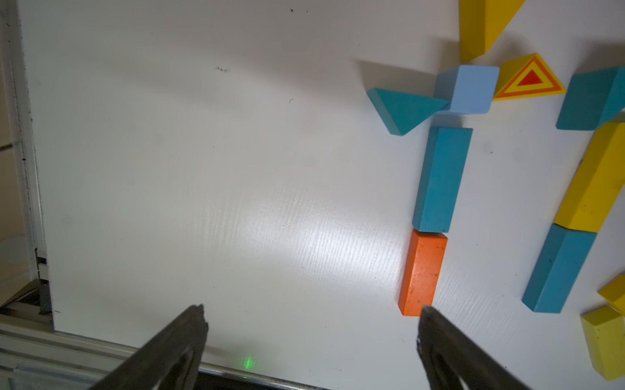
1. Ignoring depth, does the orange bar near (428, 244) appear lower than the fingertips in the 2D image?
No.
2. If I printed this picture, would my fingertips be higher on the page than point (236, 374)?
Yes.
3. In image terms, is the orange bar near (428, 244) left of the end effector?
No
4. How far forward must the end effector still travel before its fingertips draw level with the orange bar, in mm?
About 105 mm, forward only.
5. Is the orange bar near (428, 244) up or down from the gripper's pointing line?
Go down.
